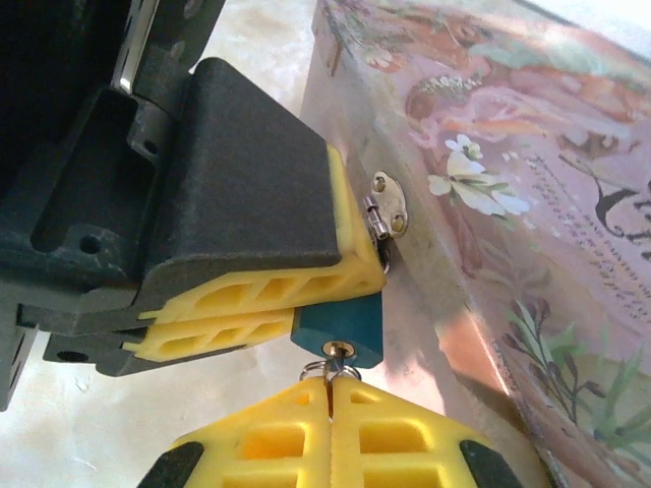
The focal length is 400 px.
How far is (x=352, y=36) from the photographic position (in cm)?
15.3

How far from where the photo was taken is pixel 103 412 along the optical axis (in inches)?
6.67

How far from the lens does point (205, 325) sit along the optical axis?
90 mm

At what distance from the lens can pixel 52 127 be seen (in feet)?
0.207

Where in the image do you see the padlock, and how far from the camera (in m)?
(341, 327), 0.098 m

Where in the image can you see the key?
(330, 363)

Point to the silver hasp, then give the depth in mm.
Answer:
(390, 208), 118 mm

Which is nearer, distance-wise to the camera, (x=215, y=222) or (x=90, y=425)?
(x=215, y=222)

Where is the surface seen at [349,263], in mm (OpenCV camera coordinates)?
(5, 3, 86)

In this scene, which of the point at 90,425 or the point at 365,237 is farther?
the point at 90,425

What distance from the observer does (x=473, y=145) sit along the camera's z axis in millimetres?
136

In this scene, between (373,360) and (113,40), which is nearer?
(113,40)

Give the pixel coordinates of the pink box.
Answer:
(509, 203)

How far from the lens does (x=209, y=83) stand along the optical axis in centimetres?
8.6

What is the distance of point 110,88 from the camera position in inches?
2.92

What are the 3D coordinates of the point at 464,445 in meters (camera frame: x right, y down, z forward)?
(0.022, 0.031, 0.062)

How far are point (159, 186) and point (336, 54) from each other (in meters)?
0.106

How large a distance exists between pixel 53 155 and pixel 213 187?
0.025 m

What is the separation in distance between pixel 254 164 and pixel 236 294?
27mm

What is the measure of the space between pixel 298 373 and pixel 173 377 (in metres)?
0.057

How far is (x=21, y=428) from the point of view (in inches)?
6.42
